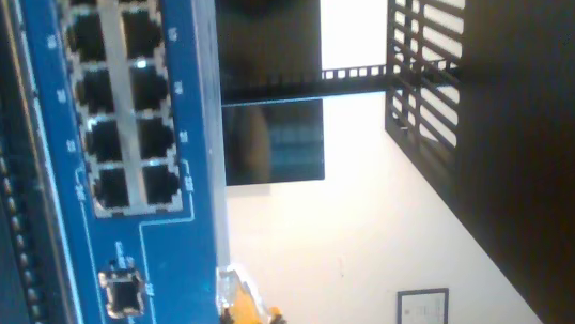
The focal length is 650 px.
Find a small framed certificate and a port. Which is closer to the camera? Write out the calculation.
Small framed certificate: at (422, 308), depth ≈ 383.0 cm
Port: at (141, 31), depth ≈ 17.3 cm
Depths: 17.3 < 383.0
Answer: port
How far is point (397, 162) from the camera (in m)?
3.121
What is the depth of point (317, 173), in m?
3.004
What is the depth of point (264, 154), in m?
2.969
